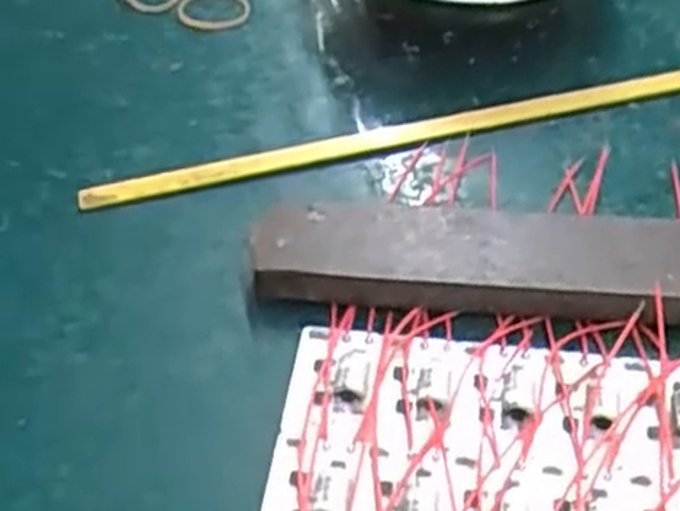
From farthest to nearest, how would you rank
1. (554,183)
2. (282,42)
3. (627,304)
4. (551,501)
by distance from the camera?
(282,42)
(554,183)
(627,304)
(551,501)

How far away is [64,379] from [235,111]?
135 millimetres

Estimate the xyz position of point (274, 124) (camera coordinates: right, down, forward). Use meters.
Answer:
(-0.026, -0.053, 0.408)

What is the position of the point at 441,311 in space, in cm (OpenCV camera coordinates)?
(3.3, 1.8, 33.3)

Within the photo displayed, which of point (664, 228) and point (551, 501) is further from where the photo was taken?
point (664, 228)

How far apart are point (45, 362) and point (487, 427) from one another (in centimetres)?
14.5

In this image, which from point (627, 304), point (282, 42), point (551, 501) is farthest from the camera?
point (282, 42)

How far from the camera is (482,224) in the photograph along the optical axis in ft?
1.12

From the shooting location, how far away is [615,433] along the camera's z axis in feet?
0.99

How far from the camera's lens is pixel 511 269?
0.33m

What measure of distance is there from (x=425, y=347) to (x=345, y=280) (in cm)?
3.4

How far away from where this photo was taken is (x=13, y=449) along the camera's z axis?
31.3 cm

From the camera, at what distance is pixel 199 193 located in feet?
1.25

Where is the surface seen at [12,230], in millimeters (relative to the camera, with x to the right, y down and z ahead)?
(-118, -9, 372)

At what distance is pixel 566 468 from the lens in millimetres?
298

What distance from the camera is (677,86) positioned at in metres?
0.40

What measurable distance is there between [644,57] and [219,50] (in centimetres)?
18.0

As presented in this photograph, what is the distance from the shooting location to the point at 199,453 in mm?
308

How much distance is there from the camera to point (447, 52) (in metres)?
0.42

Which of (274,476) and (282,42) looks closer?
(274,476)

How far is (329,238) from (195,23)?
15.7 cm

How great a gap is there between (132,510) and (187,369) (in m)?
0.05

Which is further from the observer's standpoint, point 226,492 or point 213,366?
point 213,366
